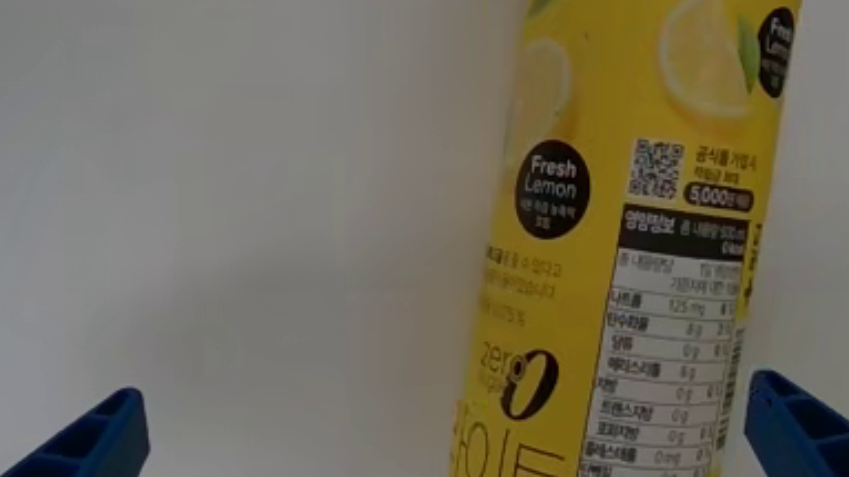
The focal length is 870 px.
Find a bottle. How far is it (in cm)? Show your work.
Position in the image: (657, 45)
Edges: (515, 85), (777, 130)
Size in the image = √((777 - 515)² + (130 - 85)²) = 266 px
Real size ≈ 5.9 cm
Depth = focal length · real size / size in the image = 870 · 5.9 / 266 = 19.3 cm
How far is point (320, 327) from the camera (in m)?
0.224
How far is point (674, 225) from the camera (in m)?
0.180
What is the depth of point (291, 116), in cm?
21.9
